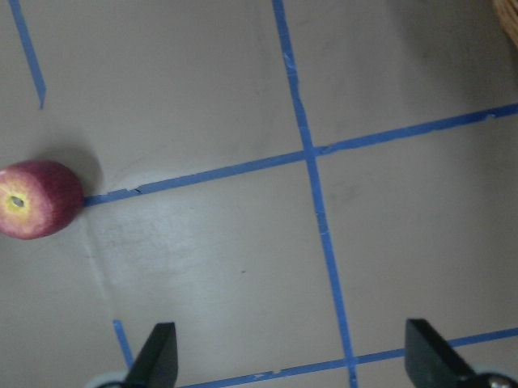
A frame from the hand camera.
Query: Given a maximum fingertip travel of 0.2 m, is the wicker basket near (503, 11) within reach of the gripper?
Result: No
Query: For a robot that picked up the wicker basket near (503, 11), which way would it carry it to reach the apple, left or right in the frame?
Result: Left
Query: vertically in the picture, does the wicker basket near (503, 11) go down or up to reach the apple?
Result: Down
